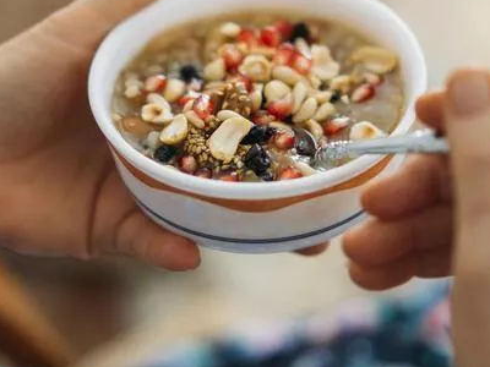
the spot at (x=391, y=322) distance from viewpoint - 762 mm
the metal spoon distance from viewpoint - 515 mm
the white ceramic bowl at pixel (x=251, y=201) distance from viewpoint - 541 mm
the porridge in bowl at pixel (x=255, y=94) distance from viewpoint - 586 mm
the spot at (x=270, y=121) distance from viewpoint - 579 mm
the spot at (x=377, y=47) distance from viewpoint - 620 mm
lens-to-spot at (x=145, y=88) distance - 607 mm
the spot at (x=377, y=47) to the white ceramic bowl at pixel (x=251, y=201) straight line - 108 mm
